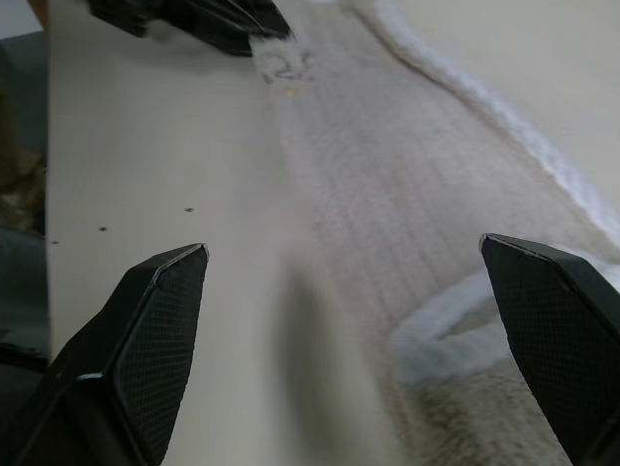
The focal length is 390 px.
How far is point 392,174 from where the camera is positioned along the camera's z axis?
16.9 cm

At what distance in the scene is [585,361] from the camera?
0.064m

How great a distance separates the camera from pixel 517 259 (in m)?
0.086

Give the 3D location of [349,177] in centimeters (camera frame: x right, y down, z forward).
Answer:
(1.7, -2.4, 16.8)

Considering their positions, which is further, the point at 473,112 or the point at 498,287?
the point at 473,112

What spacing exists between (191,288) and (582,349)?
0.077 meters

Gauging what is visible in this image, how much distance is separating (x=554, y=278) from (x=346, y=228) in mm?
87

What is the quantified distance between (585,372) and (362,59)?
19.7cm

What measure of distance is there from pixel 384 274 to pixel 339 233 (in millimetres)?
24

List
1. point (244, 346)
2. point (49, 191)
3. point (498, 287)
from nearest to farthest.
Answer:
point (498, 287)
point (244, 346)
point (49, 191)

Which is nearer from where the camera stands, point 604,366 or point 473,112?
point 604,366

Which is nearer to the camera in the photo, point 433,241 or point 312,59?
point 433,241

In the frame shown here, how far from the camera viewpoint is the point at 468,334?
127mm

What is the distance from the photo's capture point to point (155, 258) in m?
0.082

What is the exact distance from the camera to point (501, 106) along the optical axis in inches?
7.74

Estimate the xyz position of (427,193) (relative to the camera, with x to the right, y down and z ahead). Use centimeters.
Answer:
(4.9, -1.6, 16.3)

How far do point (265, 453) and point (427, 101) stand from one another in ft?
0.563

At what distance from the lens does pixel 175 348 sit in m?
0.076

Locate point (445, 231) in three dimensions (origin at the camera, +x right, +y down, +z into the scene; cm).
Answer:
(5.2, -0.1, 15.2)

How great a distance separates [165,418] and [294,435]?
0.056 m

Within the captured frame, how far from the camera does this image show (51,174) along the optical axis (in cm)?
17.6

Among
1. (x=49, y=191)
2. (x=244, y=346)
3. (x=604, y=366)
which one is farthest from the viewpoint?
(x=49, y=191)

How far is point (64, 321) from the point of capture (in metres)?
0.137
